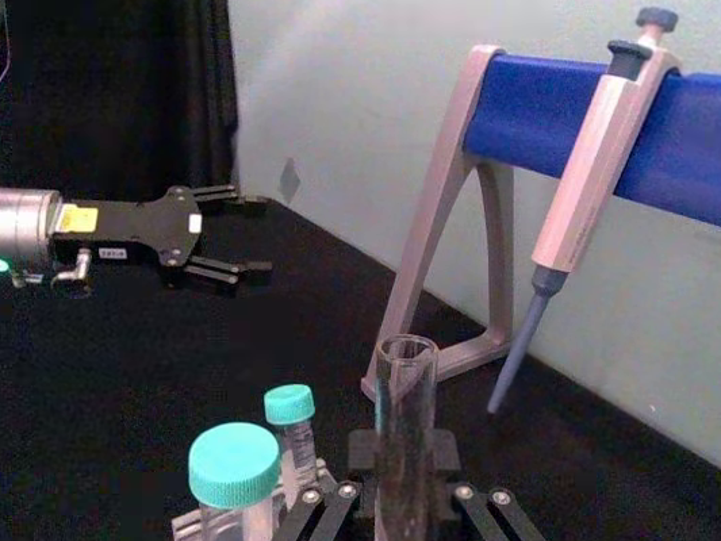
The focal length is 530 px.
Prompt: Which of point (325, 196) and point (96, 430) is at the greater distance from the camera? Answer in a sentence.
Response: It's point (325, 196).

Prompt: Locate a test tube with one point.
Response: (406, 379)

